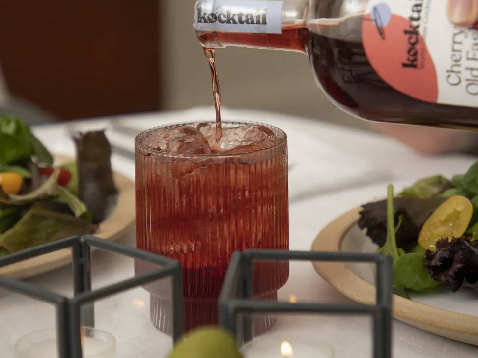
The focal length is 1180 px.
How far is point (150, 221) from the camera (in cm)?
60.6
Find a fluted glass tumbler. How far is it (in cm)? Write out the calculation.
Pixel: (211, 219)
Opposite edges: (186, 328), (234, 123)
Apparent size = sqrt((234 - 186)**2 + (328 - 123)**2) = 211 px
Real size ~ 10.6 cm
Depth = focal length * real size / apparent size = 1180 * 10.6 / 211 = 59.3 cm
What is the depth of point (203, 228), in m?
0.594
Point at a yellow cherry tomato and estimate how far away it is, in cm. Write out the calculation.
Pixel: (446, 222)
Opposite edges: (420, 245), (469, 201)
Apparent size = sqrt((469 - 420)**2 + (245 - 201)**2) = 66 px
Real size ~ 3.8 cm
Depth = focal length * real size / apparent size = 1180 * 3.8 / 66 = 67.9 cm
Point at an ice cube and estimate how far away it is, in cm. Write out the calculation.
Pixel: (239, 138)
Opposite edges: (205, 137), (277, 139)
Apparent size = sqrt((277 - 205)**2 + (139 - 137)**2) = 72 px
Real size ~ 3.9 cm
Depth = focal length * real size / apparent size = 1180 * 3.9 / 72 = 63.9 cm
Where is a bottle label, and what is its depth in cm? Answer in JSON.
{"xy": [452, 47], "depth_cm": 57.4}
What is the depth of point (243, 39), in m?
0.635
